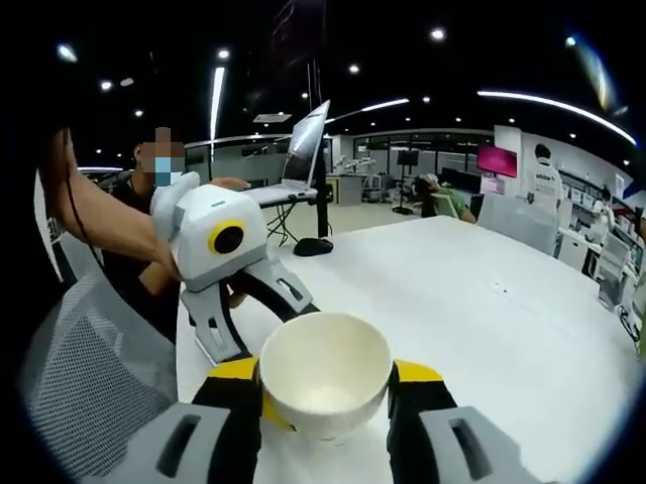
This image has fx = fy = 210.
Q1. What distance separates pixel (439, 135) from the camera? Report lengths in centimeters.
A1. 420 centimeters from the camera.

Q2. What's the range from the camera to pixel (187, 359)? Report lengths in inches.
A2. Somewhere near 9 inches.

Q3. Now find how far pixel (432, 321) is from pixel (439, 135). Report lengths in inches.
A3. It's about 229 inches.

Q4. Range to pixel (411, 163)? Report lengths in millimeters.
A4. Approximately 3879 millimeters.

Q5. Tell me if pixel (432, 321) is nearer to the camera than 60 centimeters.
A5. yes

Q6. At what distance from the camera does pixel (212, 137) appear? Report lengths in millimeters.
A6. About 4755 millimeters from the camera.

